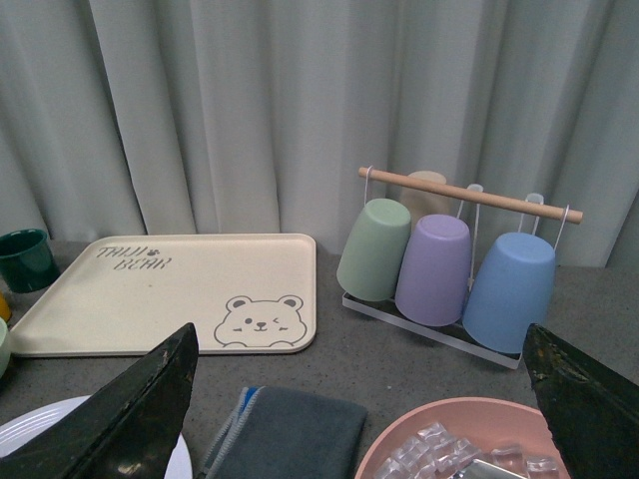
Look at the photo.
range to the cup rack at (471, 192) from gripper tips: 410 millimeters
the plate at (20, 432) sideways correction: 276 millimeters to the left
wrist cam up-down from the gripper axis to the plate at (20, 432): 253 millimeters down
